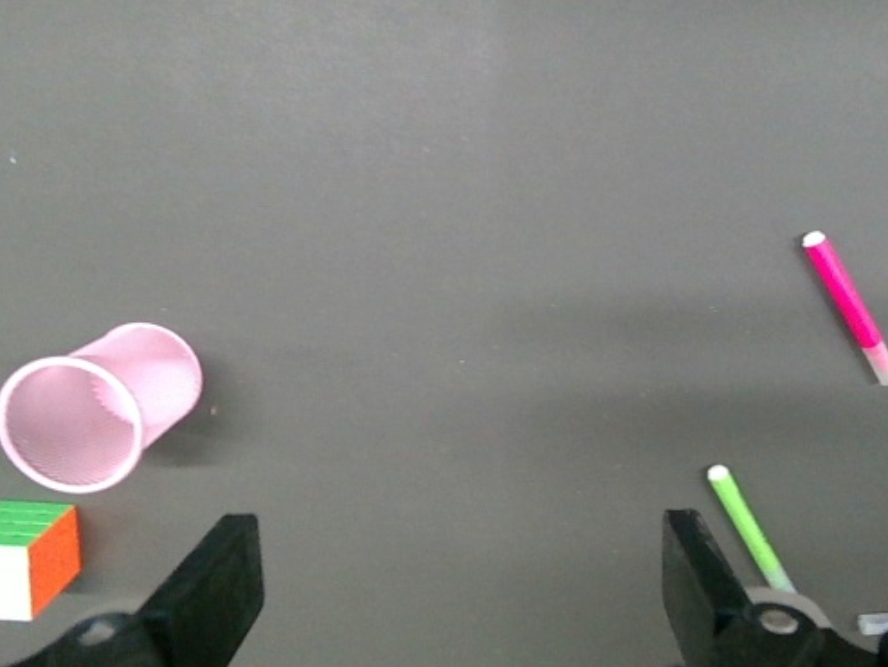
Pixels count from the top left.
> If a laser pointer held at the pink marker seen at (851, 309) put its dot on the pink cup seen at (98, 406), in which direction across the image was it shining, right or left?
Left.
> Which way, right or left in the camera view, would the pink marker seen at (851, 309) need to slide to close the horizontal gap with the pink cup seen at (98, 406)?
Left.
